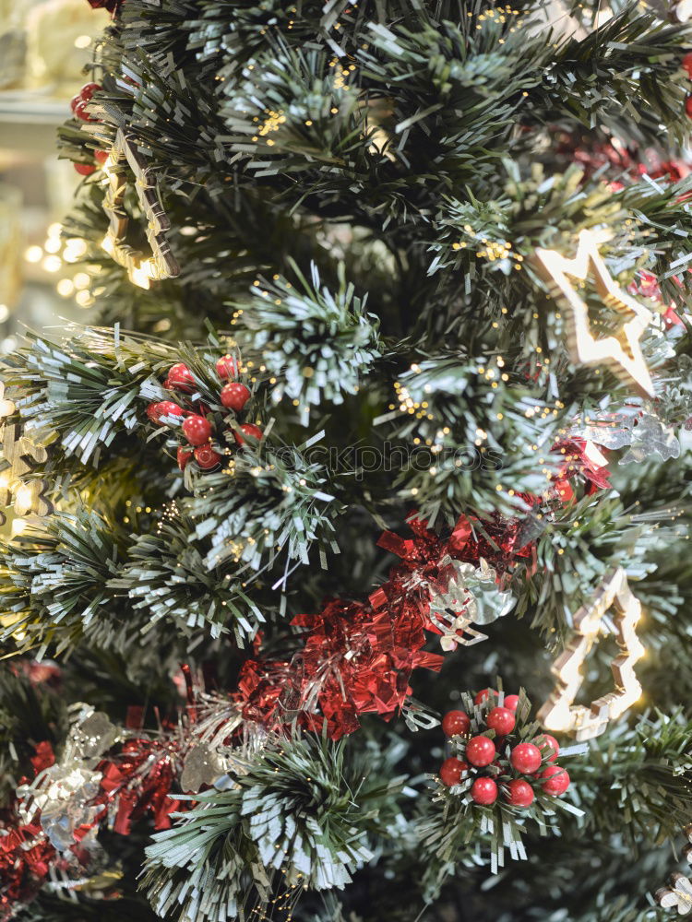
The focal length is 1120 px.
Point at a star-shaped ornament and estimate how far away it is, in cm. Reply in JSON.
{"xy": [578, 319], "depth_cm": 53.1}
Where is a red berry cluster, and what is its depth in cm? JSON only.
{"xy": [501, 756], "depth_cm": 58.0}
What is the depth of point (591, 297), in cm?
54.1
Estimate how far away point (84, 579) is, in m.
0.60
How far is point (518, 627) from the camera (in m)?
0.72
